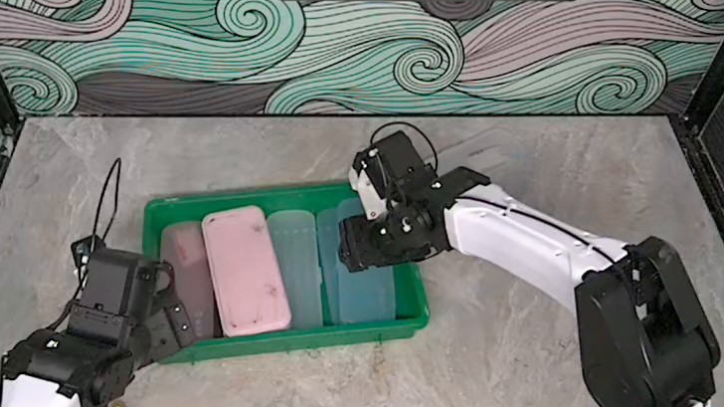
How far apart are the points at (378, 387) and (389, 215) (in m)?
0.242
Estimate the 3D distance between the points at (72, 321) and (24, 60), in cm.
69.2
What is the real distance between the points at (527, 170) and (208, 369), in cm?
58.6
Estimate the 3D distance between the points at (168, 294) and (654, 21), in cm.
86.1
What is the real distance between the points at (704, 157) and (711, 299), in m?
0.331
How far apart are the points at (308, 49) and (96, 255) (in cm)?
62.8
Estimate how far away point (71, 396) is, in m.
0.546
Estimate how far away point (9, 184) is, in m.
1.143
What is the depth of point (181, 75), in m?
1.227
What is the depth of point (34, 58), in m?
1.185
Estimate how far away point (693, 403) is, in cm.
58.9
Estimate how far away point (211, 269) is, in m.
0.979
